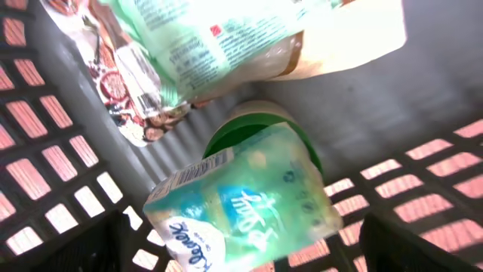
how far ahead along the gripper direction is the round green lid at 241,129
4.2 cm.
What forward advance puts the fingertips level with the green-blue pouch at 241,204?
0.7 cm.
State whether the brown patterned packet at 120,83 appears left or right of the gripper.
Left.
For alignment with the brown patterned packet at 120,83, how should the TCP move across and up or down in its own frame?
Left: 8.9 cm, then up: 2.8 cm.
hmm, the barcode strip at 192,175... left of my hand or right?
Left.
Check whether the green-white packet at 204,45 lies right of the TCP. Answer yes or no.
No.
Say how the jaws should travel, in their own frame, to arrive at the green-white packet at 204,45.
Left: 2.0 cm, then up: 5.8 cm, then forward: 7.3 cm.
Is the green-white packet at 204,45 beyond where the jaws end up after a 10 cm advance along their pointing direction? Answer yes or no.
No.
